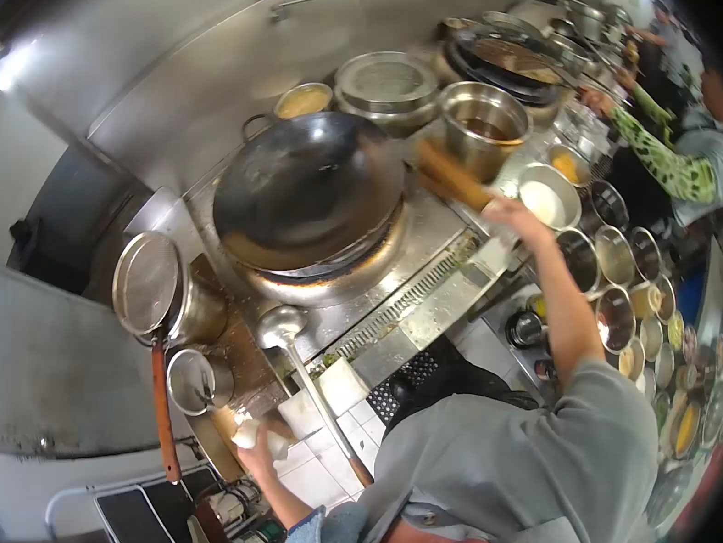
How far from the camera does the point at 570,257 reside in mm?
587

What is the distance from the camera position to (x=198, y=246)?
74.8 cm

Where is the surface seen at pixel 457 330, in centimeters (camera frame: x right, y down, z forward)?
(47.6, 28.3, 130.5)

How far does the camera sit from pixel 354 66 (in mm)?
715

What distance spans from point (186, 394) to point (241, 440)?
0.227 meters

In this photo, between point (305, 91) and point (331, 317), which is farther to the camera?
point (305, 91)

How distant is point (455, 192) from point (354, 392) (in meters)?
0.462

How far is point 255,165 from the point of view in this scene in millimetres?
652

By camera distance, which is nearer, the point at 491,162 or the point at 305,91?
the point at 491,162

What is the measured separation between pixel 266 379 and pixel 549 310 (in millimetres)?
604

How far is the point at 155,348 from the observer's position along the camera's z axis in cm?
42.7

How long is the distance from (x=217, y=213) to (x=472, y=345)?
1140mm

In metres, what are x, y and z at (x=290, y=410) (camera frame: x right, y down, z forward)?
(-0.152, 0.309, 0.554)

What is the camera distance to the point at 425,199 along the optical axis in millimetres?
747

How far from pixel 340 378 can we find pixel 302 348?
16.0 cm

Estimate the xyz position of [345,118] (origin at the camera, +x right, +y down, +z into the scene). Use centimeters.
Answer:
(-3.2, -37.4, 61.5)

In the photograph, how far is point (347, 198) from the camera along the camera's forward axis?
0.693 meters

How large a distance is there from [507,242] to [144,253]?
2.590 feet

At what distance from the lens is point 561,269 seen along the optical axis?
0.344 m

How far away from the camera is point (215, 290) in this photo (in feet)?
2.238
